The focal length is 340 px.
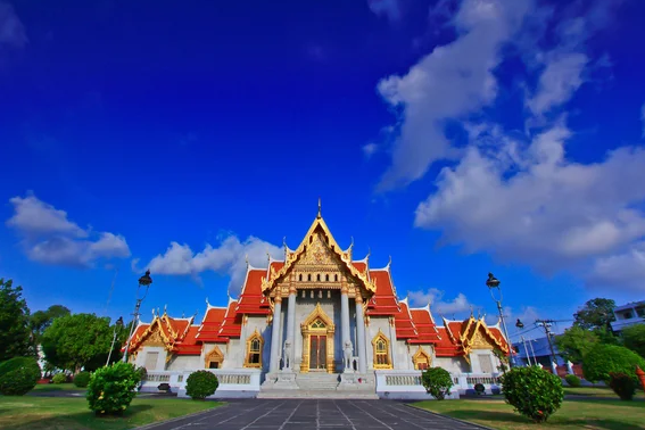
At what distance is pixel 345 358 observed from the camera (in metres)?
22.6

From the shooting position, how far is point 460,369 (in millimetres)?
30022

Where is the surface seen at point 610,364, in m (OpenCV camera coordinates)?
(16.12, 8.48, 18.96)

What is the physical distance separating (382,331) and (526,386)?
19207 mm

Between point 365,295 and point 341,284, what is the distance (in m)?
2.40

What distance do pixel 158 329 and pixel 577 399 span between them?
98.8 feet

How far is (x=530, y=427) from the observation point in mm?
9213

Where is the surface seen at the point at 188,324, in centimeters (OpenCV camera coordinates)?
(-1346, 1116, 3339)

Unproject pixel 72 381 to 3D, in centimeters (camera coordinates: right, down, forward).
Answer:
(-3258, 2190, 4312)

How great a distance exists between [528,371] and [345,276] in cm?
1669

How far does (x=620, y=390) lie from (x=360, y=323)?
14.3 meters

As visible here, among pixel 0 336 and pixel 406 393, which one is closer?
pixel 406 393

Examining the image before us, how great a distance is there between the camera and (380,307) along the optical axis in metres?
28.7

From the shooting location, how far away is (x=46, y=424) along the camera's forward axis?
840 cm

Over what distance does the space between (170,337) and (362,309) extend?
17346 mm

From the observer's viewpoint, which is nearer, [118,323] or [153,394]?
[153,394]

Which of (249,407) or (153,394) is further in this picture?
(153,394)

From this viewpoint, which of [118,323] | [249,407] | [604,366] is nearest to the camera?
[249,407]

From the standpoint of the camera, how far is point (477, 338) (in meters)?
30.1

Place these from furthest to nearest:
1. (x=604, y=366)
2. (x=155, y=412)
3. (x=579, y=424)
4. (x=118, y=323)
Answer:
(x=118, y=323) → (x=604, y=366) → (x=155, y=412) → (x=579, y=424)

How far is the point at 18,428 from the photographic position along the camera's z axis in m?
8.03

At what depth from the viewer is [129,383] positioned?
1017cm

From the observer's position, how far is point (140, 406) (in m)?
12.6
